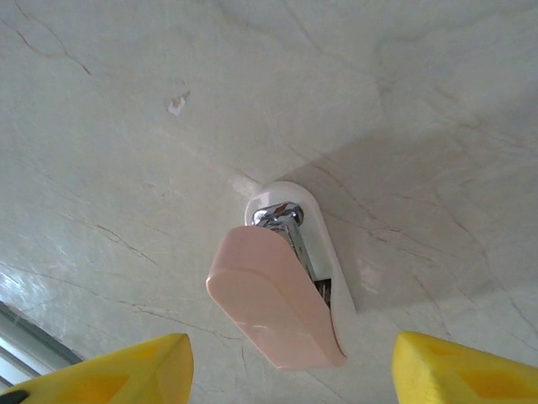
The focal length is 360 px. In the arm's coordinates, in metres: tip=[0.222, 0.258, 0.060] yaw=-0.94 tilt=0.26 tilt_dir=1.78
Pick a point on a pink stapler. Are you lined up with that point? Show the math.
Pink stapler: pixel (276, 307)
Where the gripper would land: (299, 326)
Gap right in the picture ≈ -0.005 m
Gap up in the picture ≈ 0.009 m
Picture right, in the arm's axes = (cos(yaw), sin(yaw)) = (cos(-0.94), sin(-0.94)) = (0.590, -0.808)
Picture up, in the arm's axes = (-sin(yaw), cos(yaw)) = (0.808, 0.590)
Move = gap right × picture right + gap up × picture up = -0.005 × (0.590, -0.808) + 0.009 × (0.808, 0.590) = (0.004, 0.009) m
New position = tip + move = (0.222, 0.258) + (0.004, 0.009) = (0.226, 0.267) m
Length of the move = √(0.004² + 0.009²) = 0.010 m
Lined up (within 0.02 m)? 0.010 < 0.02, so yes
